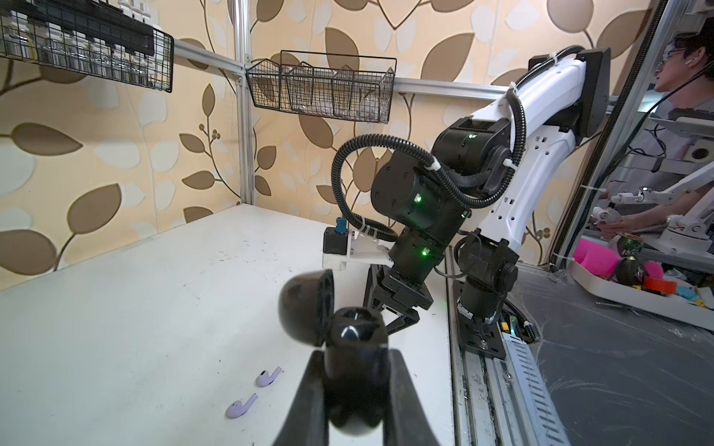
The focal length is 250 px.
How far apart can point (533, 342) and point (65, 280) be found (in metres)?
0.833

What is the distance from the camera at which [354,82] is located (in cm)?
66.6

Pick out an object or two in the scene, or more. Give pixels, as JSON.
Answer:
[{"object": "open black case", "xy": [307, 305]}]

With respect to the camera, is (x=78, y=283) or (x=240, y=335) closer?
(x=240, y=335)

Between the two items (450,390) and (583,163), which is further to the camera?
(583,163)

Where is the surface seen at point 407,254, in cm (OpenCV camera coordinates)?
(6.1, 3.6, 30.3)

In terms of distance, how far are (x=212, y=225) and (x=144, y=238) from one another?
15.0 cm

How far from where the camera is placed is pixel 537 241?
2.299 ft

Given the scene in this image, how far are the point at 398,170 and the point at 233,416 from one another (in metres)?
0.307

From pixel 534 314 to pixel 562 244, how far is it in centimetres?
26.9

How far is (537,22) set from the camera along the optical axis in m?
0.574

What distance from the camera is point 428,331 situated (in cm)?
43.2

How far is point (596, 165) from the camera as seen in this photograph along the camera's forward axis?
59.1 centimetres

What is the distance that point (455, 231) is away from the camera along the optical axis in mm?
287

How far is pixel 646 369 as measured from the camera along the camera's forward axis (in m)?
0.409

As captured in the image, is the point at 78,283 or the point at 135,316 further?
the point at 78,283

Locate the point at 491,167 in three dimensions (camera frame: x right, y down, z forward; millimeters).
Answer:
(143, -54, 262)

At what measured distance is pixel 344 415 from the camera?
6.6cm
